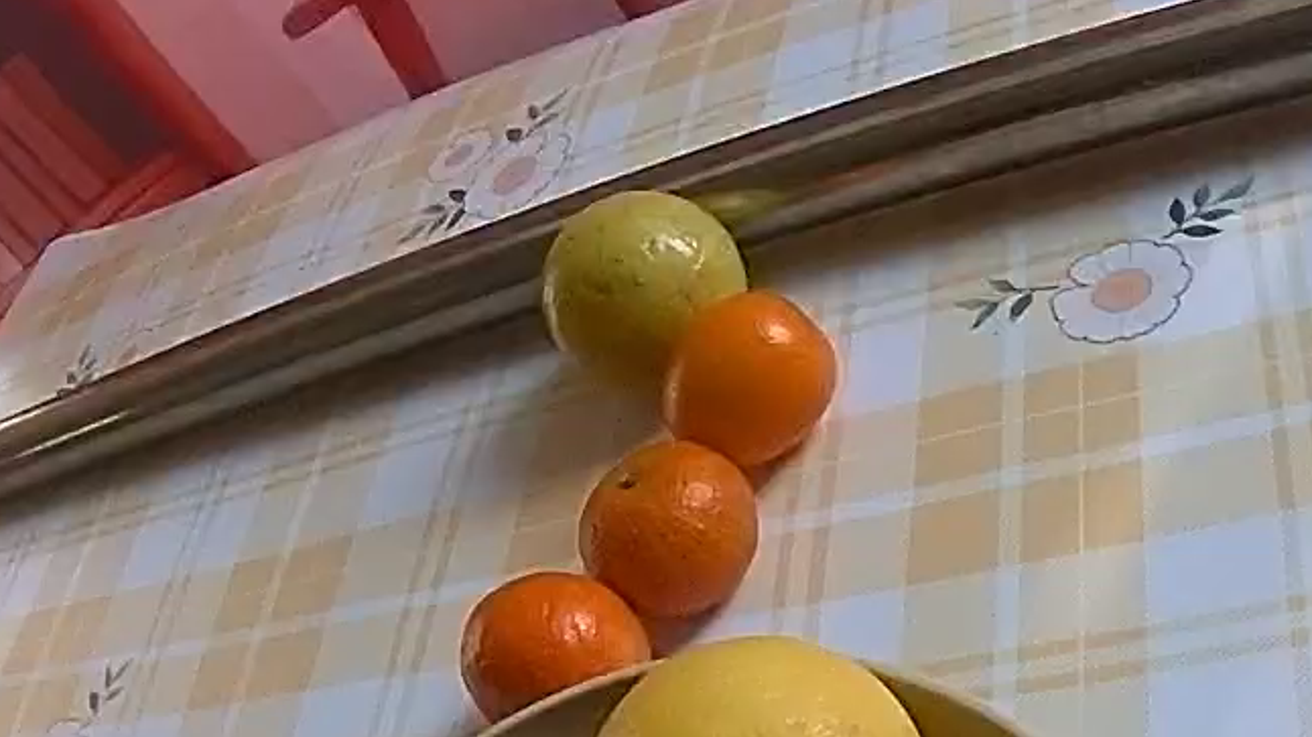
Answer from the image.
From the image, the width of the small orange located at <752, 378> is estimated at 0.03 metres.
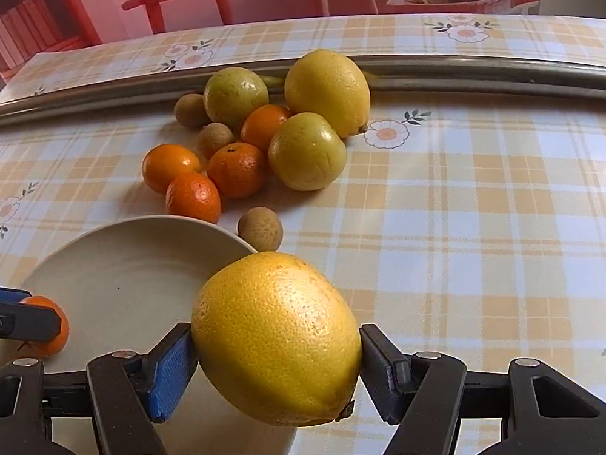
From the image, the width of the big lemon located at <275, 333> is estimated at 0.05 metres.
